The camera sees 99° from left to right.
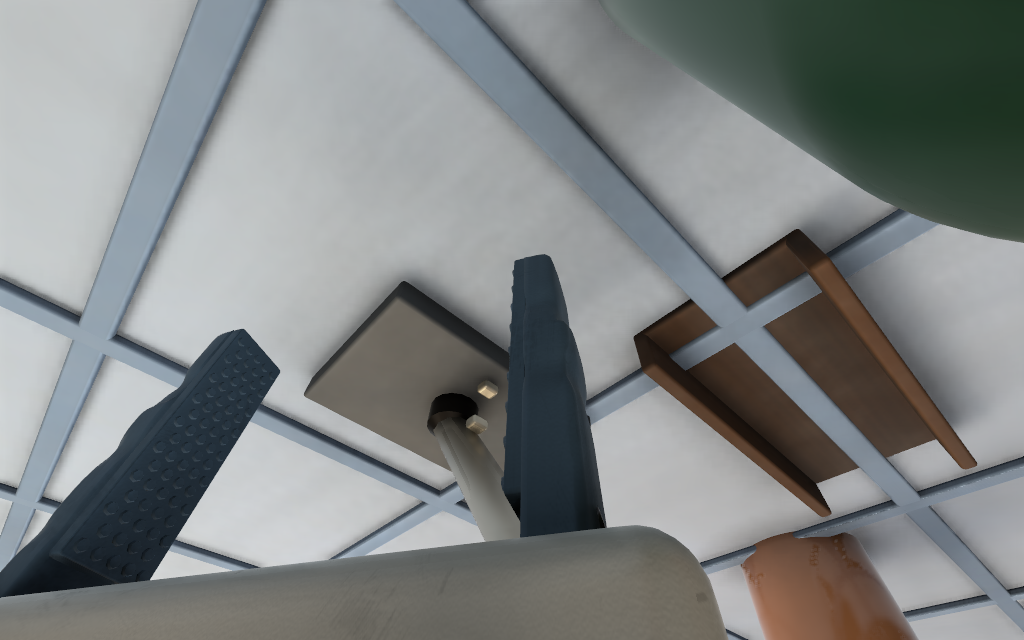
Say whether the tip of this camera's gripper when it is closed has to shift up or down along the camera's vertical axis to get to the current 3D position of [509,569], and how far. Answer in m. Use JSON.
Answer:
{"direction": "down", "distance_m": 0.039}

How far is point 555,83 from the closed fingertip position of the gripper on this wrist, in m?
0.081

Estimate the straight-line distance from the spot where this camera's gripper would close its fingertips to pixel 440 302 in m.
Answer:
0.096

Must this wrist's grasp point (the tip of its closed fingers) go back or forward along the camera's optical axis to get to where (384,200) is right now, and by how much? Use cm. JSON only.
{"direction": "forward", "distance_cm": 5.3}

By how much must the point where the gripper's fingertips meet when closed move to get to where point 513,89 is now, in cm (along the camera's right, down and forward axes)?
(-0.3, -7.3, 1.9)

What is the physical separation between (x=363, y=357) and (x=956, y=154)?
0.230 meters

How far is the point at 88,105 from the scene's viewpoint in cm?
16.9

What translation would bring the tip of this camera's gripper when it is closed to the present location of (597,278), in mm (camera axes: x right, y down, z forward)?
(38, -10, 74)

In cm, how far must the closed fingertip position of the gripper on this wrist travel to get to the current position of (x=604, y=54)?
9.0

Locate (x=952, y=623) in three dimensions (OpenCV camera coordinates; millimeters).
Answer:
(479, 330, 473)

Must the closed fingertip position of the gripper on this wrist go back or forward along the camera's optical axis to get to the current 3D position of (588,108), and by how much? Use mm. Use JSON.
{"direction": "forward", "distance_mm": 27}

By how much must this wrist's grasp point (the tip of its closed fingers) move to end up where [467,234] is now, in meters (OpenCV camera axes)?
(-0.023, -0.029, 0.062)

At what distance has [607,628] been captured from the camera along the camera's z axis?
0.043 m

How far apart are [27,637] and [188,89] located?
16.9cm

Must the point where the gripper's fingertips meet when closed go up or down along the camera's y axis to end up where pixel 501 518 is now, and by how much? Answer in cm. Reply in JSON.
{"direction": "down", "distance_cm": 8.0}

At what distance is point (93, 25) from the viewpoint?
6.00 inches

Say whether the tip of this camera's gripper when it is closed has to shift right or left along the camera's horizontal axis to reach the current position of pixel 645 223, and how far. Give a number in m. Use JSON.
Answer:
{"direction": "right", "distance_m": 0.054}

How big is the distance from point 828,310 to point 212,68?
11.06 inches

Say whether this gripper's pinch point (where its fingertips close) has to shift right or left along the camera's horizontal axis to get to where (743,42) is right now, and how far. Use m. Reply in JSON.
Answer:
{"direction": "right", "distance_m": 0.019}

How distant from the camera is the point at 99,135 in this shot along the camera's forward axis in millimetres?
176
